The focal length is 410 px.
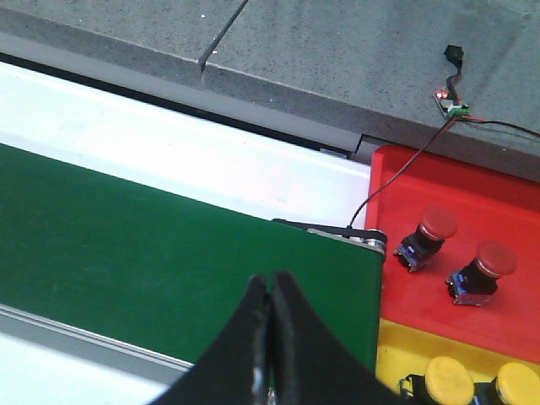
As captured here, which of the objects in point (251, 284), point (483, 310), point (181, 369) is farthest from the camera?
point (483, 310)

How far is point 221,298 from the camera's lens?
346 millimetres

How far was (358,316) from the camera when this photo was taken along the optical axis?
35.2cm

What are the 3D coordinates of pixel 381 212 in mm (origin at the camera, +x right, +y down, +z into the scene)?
(144, 24, 523)

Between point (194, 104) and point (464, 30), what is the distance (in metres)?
0.453

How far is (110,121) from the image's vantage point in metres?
0.569

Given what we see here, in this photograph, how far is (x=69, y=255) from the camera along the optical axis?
352 millimetres

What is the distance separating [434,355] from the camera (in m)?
0.403

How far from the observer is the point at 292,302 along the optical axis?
0.095 meters

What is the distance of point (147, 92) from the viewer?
1.937ft

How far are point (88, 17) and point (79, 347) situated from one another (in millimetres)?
410

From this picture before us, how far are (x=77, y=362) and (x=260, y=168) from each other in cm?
30.1

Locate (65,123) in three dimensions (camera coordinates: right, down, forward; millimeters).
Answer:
(-268, -92, 555)

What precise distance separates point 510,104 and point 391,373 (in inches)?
15.18

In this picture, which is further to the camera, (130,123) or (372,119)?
(130,123)

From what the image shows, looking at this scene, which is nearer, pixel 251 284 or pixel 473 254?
pixel 251 284

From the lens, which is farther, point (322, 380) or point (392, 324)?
point (392, 324)

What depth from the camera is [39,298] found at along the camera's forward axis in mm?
325

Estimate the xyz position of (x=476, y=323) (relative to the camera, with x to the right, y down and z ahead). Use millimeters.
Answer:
(218, 137, 438)

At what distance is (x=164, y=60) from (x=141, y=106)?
9.5cm

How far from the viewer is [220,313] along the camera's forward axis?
1.107 ft

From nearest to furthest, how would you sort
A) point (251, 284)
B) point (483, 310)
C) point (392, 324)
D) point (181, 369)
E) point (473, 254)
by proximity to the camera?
point (251, 284)
point (181, 369)
point (392, 324)
point (483, 310)
point (473, 254)

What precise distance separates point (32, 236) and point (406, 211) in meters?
0.414
